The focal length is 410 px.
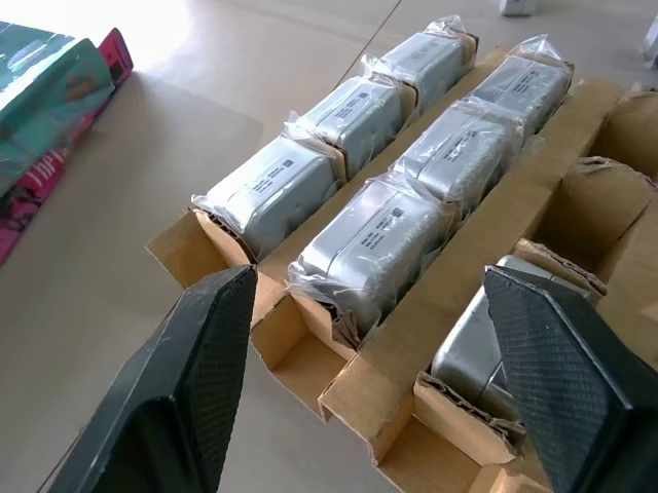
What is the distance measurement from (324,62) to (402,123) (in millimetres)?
129

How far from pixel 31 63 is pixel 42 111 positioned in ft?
0.09

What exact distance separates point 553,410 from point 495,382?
2.5 centimetres

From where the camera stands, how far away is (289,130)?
0.16 metres

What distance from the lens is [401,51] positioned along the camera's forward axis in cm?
18.1

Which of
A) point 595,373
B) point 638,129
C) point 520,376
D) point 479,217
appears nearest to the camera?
point 595,373

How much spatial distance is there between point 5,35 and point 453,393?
255 millimetres

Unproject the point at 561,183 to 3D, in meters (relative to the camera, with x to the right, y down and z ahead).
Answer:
(0.082, -0.024, 0.143)

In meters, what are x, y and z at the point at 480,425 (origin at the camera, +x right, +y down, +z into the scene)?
(0.034, 0.039, 0.090)

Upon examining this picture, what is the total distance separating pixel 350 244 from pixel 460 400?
5.0 cm

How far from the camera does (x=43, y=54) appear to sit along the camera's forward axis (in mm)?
184

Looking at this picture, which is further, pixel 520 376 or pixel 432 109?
pixel 432 109

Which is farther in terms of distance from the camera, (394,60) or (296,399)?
(394,60)

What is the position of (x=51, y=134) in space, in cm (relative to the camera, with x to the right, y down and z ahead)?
(-12.5, -5.2, 17.9)

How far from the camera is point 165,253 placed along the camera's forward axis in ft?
0.45

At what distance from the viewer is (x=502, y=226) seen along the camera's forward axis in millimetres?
131

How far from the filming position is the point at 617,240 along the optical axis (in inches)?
5.50

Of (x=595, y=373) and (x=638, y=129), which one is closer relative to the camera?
(x=595, y=373)

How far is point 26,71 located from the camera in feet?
0.58

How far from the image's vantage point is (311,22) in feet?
1.00

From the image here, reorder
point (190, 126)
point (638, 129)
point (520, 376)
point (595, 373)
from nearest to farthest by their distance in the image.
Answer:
point (595, 373)
point (520, 376)
point (638, 129)
point (190, 126)

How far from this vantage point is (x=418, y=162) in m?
0.14

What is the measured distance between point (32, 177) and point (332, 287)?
162 mm
